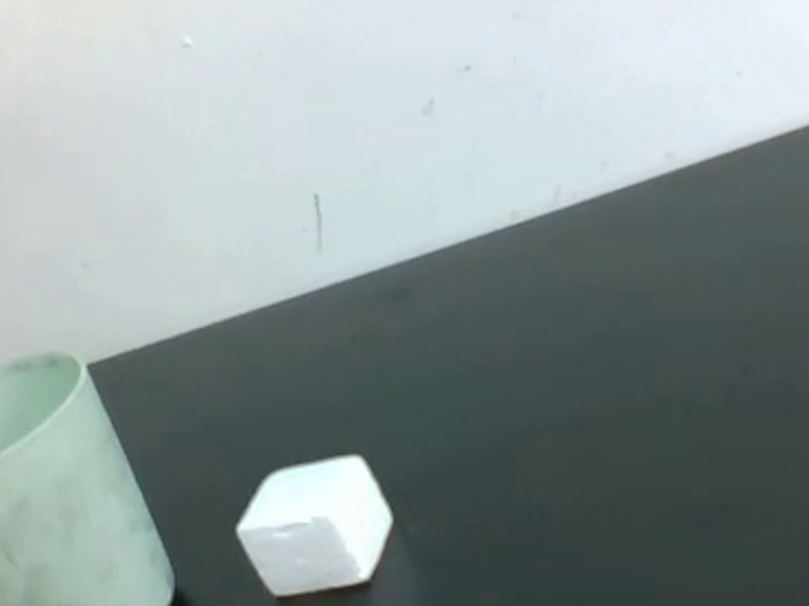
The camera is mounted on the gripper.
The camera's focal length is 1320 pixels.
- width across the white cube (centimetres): 4.6
